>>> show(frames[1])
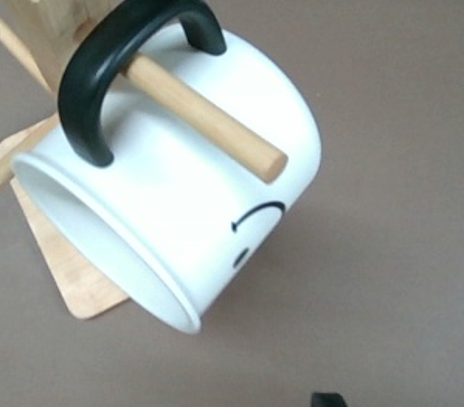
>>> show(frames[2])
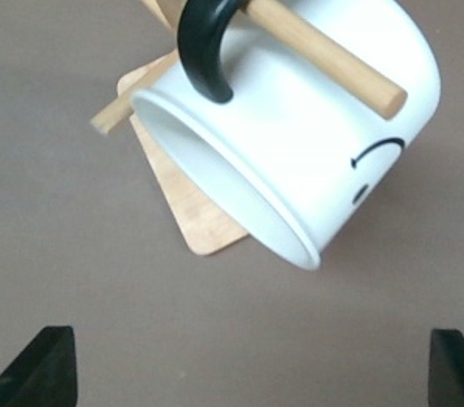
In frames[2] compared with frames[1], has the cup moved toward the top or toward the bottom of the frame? Toward the top
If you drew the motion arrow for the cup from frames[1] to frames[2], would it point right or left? Right
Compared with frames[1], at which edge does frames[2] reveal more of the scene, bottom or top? Bottom
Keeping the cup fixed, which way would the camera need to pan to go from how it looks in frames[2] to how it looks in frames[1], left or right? Right
